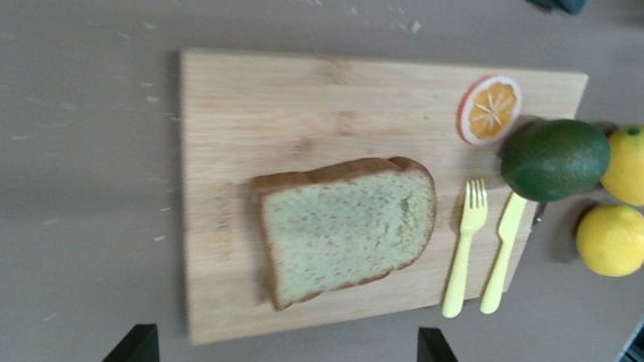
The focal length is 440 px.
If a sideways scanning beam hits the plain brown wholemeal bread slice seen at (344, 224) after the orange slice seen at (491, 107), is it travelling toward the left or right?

left

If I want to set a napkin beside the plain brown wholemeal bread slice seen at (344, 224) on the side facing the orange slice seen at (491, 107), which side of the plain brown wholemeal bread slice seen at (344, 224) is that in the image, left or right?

right

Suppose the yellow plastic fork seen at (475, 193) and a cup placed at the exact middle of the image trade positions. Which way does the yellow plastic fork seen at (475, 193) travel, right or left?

left

